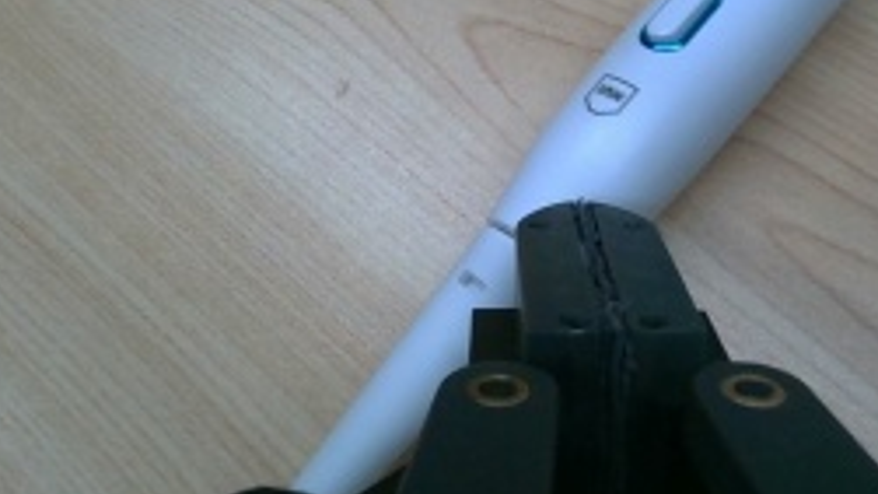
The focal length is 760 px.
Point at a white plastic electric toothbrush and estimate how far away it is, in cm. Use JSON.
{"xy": [683, 61], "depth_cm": 12.7}
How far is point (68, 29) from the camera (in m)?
0.154
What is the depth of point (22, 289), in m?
0.134
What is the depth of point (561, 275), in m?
0.086
